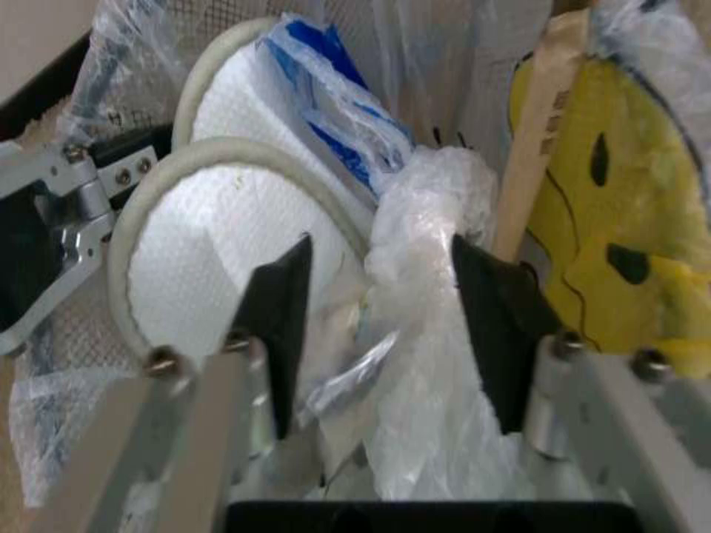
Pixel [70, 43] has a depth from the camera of 695mm.
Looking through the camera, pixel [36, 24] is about 662mm away.
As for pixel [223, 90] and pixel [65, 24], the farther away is pixel [65, 24].
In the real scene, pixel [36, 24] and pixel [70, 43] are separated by 49mm, point to point.
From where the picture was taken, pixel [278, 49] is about 139mm away.
